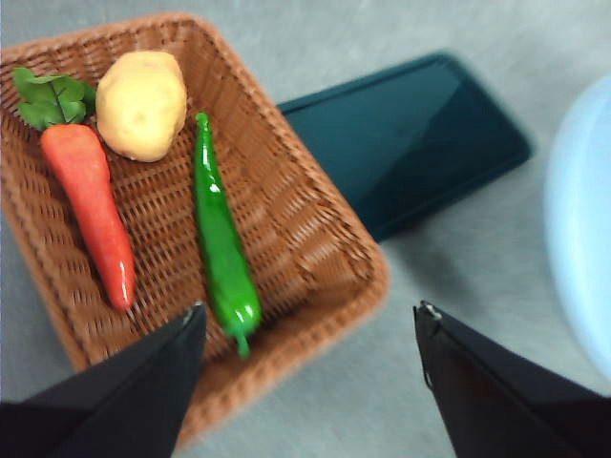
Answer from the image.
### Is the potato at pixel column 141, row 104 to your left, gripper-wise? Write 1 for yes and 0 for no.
1

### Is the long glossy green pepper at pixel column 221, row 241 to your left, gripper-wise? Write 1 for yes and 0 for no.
1

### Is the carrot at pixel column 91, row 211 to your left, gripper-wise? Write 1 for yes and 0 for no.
1

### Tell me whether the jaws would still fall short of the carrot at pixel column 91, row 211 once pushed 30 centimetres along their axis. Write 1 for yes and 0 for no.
0

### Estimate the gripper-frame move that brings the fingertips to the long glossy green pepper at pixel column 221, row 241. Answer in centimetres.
Left: 6.4 centimetres; down: 4.4 centimetres; forward: 16.9 centimetres

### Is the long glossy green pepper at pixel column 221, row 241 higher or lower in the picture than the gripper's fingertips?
Higher

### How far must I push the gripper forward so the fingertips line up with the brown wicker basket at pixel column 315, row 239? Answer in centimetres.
About 19.1 centimetres

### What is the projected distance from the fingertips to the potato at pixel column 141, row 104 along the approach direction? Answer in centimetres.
About 20.8 centimetres

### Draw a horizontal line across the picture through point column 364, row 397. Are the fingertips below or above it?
Above

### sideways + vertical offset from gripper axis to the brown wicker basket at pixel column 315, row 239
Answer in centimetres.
Right: 0.2 centimetres; down: 5.1 centimetres

